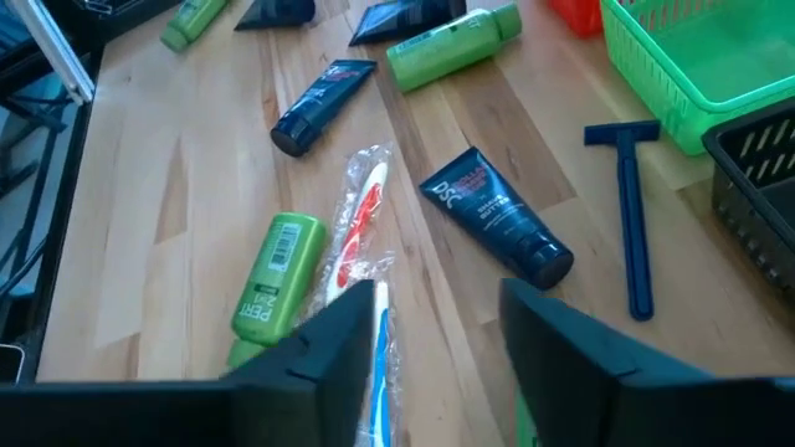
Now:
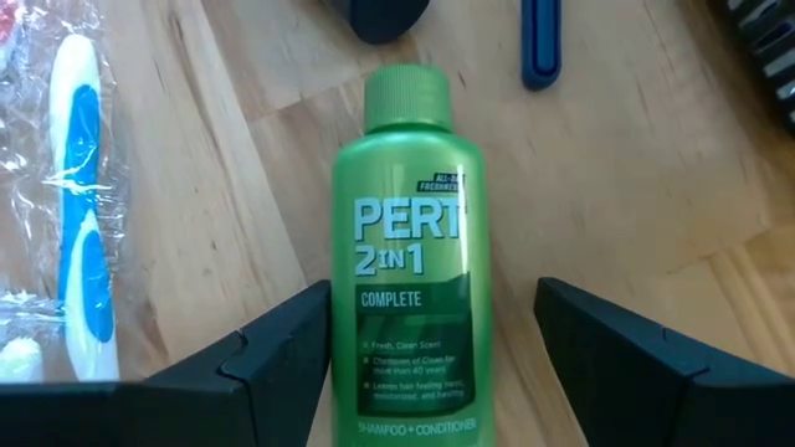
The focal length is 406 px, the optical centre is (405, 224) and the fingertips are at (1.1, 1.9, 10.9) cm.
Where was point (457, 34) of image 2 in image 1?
[587, 284]
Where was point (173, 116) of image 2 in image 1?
[423, 323]
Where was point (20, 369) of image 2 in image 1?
out of view
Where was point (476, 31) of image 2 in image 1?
[599, 283]
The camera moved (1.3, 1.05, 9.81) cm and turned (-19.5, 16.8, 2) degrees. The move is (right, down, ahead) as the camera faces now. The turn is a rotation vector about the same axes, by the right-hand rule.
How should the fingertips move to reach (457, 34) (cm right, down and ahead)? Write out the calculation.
In image 1: (587, 284)
Lens distortion: small
Corrected for the turn = (587, 284) rotated by (19.5, -16.8, -2) degrees = (457, 140)
Shift in y = 140 - 34 = 106 px
Pixels from centre = 140 - 224 = -84 px
Depth = (focal length · move down - pixels from centre · move ahead) / shift = (406 · 1.05 - (-84) · 9.81) / 106 = (426.3 - (-824.04)) / 106 = 1250.34 / 106 = 11.8 cm
Right of the camera = (x - centre x) · depth / focal length = (457 - 405) · 11.8 / 406 = 1.5 cm
Down from the camera = (y - centre y) · depth / focal length = (34 - 224) · 11.8 / 406 = -5.5 cm
Offset = (right, down, depth) - fingertips = (1.5, -5.5, 11.8) - (1.1, 1.9, 10.9) = (0.4, -7.4, 0.9) cm
Between the fingers? no
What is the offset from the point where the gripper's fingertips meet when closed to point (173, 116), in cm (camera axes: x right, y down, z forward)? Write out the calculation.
In image 1: (423, 323)
Lens distortion: small
Corrected for the turn = (423, 323) rotated by (19.5, -16.8, -2) degrees = (303, 184)
Shift in x = 303 - 173 = 130 px
Pixels from centre = 303 - 405 = -102 px
Depth = (focal length · move right - pixels from centre · move ahead) / shift = (406 · 1.3 - (-102) · 9.81) / 130 = (527.8 - (-1000.62)) / 130 = 1528.42 / 130 = 11.8 cm
Right of the camera = (x - centre x) · depth / focal length = (173 - 405) · 11.8 / 406 = -6.7 cm
Down from the camera = (y - centre y) · depth / focal length = (116 - 224) · 11.8 / 406 = -3.1 cm
Offset = (right, down, depth) - fingertips = (-6.7, -3.1, 11.8) - (1.1, 1.9, 10.9) = (-7.8, -5.0, 0.9) cm
Between the fingers? no
